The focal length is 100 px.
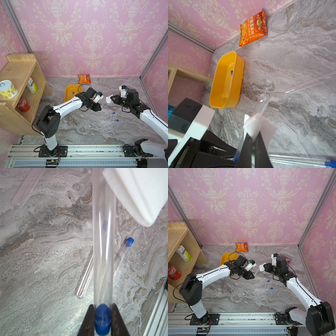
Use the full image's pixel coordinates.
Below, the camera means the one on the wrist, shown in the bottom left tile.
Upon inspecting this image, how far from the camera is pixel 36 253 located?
7.52 inches

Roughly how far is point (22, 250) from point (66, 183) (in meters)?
0.142

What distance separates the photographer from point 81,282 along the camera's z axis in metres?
0.210

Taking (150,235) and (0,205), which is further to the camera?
(150,235)

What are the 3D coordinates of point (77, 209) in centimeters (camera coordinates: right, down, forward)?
(-1.1, -8.1, 21.8)

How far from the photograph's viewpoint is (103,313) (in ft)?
0.271

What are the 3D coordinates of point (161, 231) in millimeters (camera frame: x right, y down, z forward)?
(255, -63, 302)

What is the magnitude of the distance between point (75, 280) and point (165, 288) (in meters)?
0.294

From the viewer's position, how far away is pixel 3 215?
181 millimetres

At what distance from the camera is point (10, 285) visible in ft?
0.585

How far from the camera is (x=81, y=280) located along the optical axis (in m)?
0.211

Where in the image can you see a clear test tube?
(102, 239)

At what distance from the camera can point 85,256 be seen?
0.217 m

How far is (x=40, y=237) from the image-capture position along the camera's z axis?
7.65 inches

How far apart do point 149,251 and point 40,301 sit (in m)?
0.288

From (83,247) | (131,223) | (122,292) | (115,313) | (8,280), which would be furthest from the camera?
(131,223)

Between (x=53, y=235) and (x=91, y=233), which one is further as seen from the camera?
(x=91, y=233)

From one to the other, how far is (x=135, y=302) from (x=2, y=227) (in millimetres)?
303
